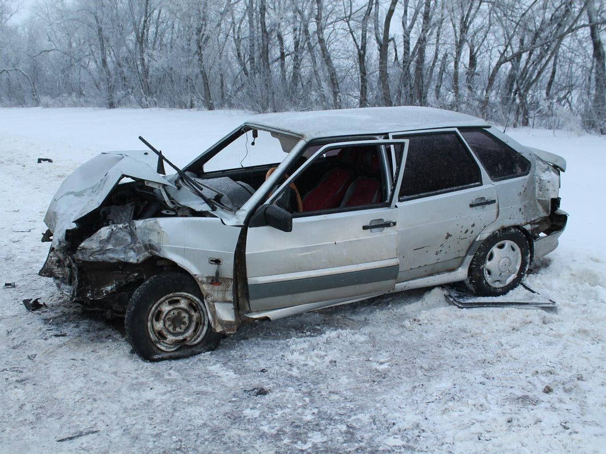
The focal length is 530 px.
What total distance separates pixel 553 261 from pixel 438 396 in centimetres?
266

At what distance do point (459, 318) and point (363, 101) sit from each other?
14.0 metres

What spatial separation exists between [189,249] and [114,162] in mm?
1485

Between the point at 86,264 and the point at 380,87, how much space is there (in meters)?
14.9

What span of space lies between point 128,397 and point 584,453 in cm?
255

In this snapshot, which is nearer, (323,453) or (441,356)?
(323,453)

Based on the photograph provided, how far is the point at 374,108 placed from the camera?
15.8 ft

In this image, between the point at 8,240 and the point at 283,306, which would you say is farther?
the point at 8,240

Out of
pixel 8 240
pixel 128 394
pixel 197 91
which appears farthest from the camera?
pixel 197 91

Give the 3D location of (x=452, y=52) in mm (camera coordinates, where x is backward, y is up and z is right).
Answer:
(-16190, 5367, 4598)

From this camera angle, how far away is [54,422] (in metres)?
2.94

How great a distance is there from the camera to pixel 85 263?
3.53 metres

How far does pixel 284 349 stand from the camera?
148 inches

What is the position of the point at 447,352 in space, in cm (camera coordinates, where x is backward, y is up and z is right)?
(-373, -89, 103)

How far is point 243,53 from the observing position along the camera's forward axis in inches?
952

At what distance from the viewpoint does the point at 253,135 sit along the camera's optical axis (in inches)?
183

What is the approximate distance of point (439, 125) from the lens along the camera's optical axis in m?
4.35

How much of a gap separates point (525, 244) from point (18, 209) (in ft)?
22.1

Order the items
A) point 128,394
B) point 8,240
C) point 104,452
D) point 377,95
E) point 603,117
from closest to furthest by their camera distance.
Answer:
point 104,452
point 128,394
point 8,240
point 603,117
point 377,95

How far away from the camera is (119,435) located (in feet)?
9.38

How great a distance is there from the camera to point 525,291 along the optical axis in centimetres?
467

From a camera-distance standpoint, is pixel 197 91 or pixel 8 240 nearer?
pixel 8 240

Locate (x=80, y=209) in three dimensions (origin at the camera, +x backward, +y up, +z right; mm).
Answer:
(-3722, 124, -1569)
